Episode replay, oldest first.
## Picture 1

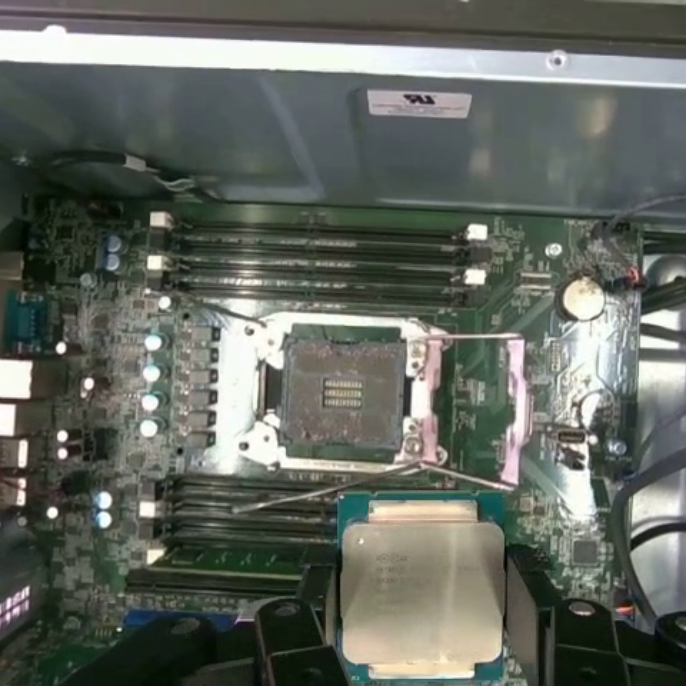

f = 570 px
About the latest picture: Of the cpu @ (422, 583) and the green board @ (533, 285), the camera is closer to the cpu.
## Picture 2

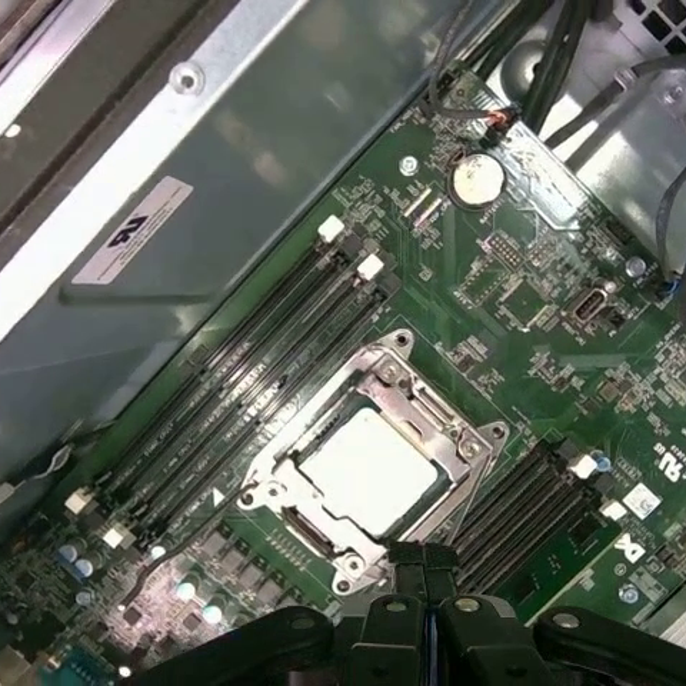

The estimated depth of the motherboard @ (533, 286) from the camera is 9 in.
